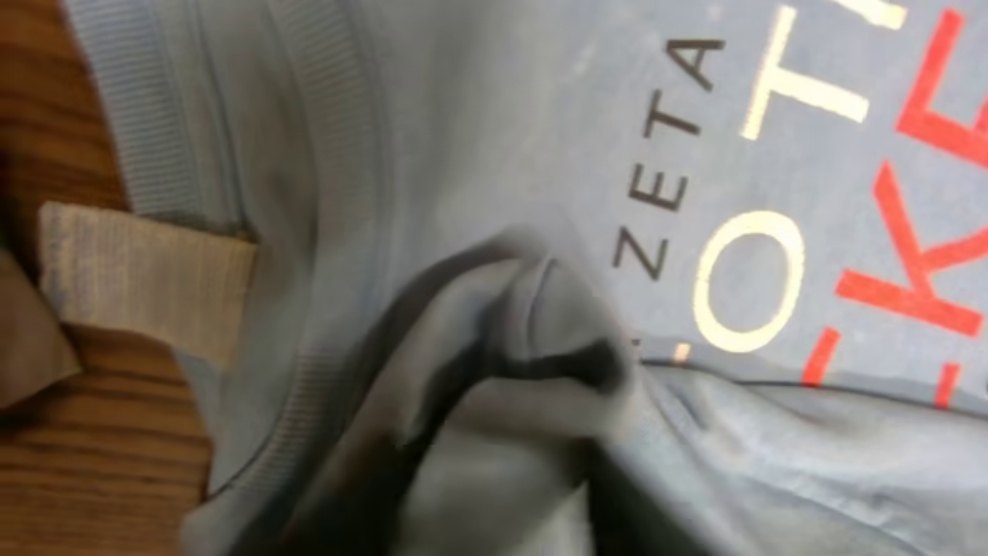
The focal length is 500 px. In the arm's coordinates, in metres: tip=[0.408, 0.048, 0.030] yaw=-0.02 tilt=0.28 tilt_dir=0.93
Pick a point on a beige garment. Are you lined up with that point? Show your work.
Beige garment: at (39, 362)
Going straight down, the gripper lands at: (474, 396)
Offset right in the image ≈ -0.094 m
Offset up in the image ≈ 0.012 m
Image right, in the arm's axes = (cos(yaw), sin(yaw)) = (cos(-0.02), sin(-0.02)) = (1.000, -0.020)
Image up, in the arm's axes = (-sin(yaw), cos(yaw)) = (0.020, 1.000)
Move = offset right × image right + offset up × image up = -0.094 × (1.000, -0.020) + 0.012 × (0.020, 1.000) = (-0.094, 0.014) m
Target = tip + move = (0.408, 0.048) + (-0.094, 0.014) = (0.314, 0.062) m
Length of the move = √((-0.094)² + 0.014²) = 0.095 m
Lined up (within 0.02 m)? 0.095 ≥ 0.02, so no
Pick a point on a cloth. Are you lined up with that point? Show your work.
Cloth: at (746, 152)
Going straight down, the gripper lands at: (474, 396)
Offset right in the image ≈ 0.072 m
Offset up in the image ≈ 0.057 m
Image right, in the arm's axes = (cos(yaw), sin(yaw)) = (cos(-0.02), sin(-0.02)) = (1.000, -0.020)
Image up, in the arm's axes = (-sin(yaw), cos(yaw)) = (0.020, 1.000)
Move = offset right × image right + offset up × image up = 0.072 × (1.000, -0.020) + 0.057 × (0.020, 1.000) = (0.073, 0.056) m
Target = tip + move = (0.408, 0.048) + (0.073, 0.056) = (0.481, 0.104) m
Length of the move = √(0.073² + 0.056²) = 0.092 m
Lined up (within 0.02 m)? 0.092 ≥ 0.02, so no
